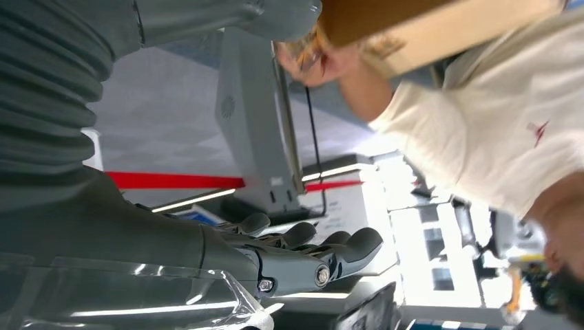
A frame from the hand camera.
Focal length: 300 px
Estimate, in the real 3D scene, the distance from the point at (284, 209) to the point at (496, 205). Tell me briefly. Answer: Roughly 67.6 cm in a straight line.
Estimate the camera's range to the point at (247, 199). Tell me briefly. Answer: It's roughly 118.6 cm from the lens.
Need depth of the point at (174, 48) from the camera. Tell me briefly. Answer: Roughly 166.9 cm.
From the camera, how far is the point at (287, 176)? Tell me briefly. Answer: Maybe 116.6 cm.
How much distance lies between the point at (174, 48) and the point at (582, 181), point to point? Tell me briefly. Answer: It's about 179.6 cm.
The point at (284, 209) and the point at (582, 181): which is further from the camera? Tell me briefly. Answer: The point at (284, 209) is farther.
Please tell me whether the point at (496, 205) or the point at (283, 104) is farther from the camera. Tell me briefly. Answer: The point at (283, 104), I'd say.
